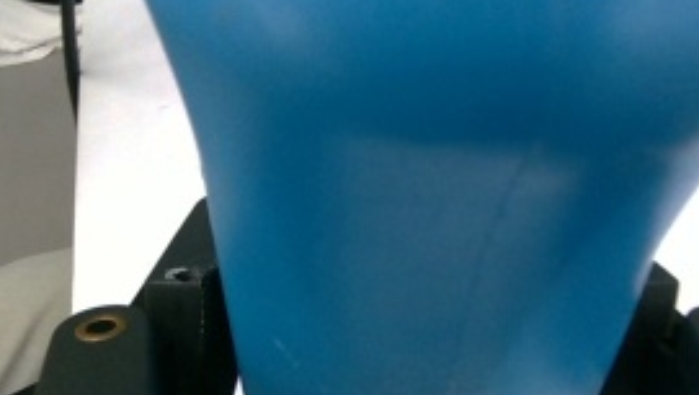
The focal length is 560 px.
Question: What's the depth to the point at column 63, row 243, in millimeters? Format: JSON
Answer: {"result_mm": 1192}

Question: From this vantage point, how far off is the point at column 230, row 367, in millimeters? Format: JSON
Answer: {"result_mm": 82}

Question: How far back from the lens is the point at column 486, row 388, in millimeters? Format: JSON
Answer: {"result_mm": 64}

Question: Tell me: the point at column 145, row 324 or the point at column 68, row 259, which is nearer the camera? Format: JSON
Answer: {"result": "point at column 145, row 324"}

Question: distance camera the point at column 42, row 29
Give it in millimeters. Format: JSON
Answer: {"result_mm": 1778}

Question: Find the distance between the point at column 19, row 272 and the camera. Give it in millimeters. Format: JSON
Answer: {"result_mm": 467}

